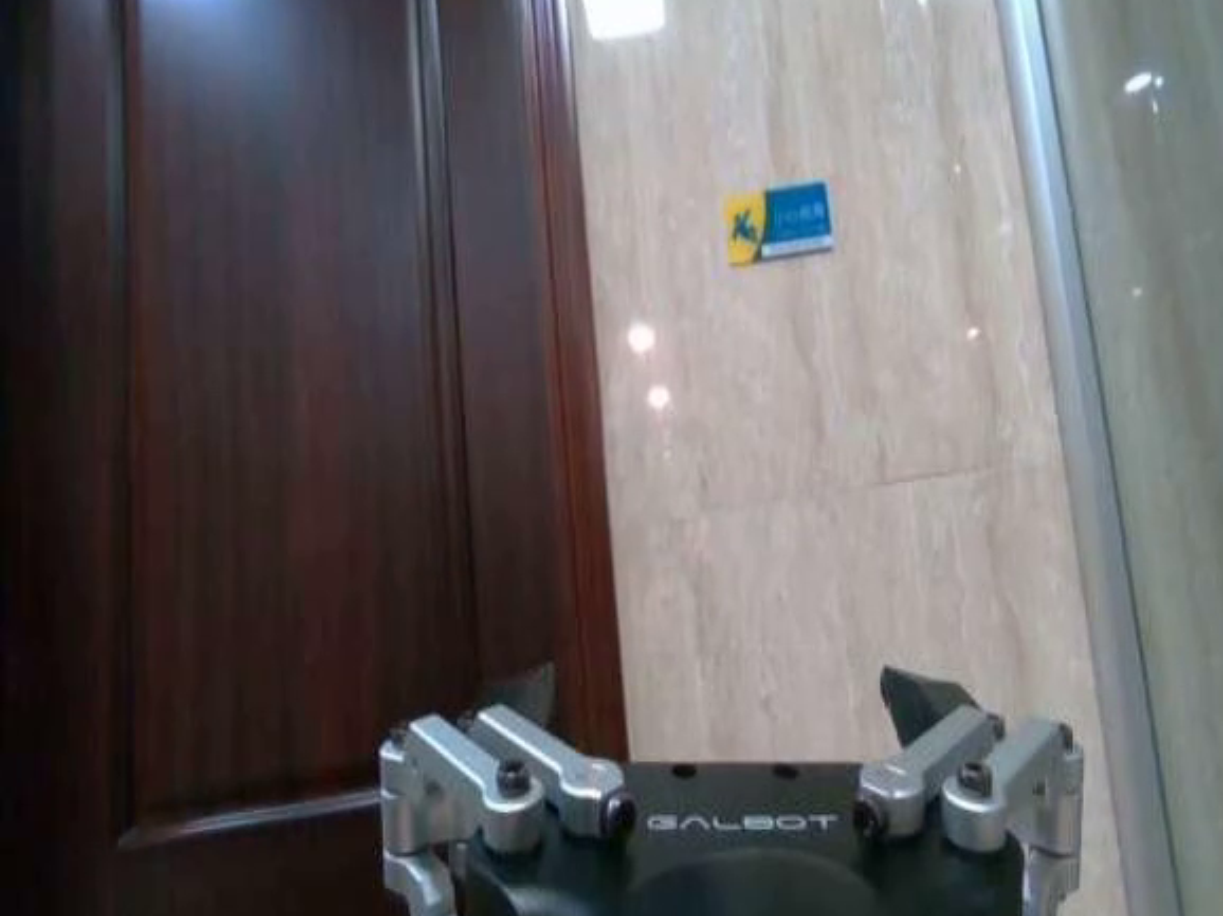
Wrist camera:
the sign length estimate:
12 cm
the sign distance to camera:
80 cm
